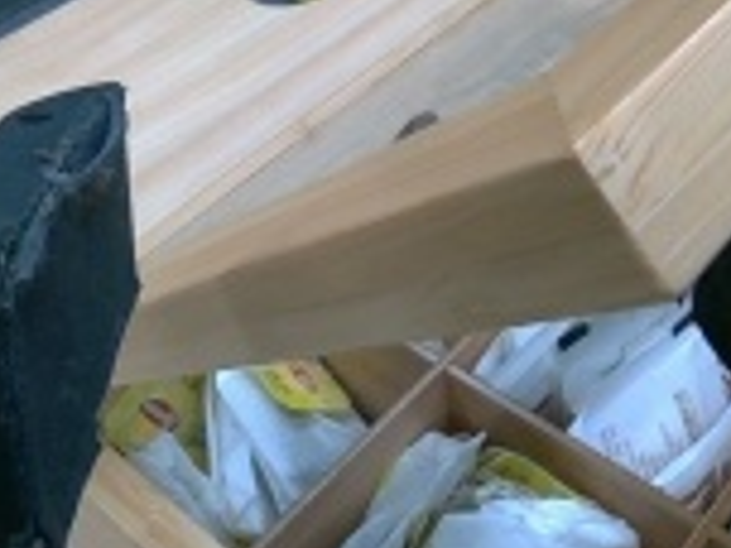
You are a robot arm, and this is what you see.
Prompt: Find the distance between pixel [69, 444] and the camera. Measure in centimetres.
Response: around 9cm

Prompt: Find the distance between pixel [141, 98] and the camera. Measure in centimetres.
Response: around 47cm

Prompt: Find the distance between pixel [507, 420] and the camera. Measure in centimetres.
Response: around 25cm

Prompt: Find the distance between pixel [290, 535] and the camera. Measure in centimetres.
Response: around 23cm

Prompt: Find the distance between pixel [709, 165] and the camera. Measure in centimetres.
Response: around 8cm

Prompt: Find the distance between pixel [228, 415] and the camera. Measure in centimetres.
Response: around 27cm

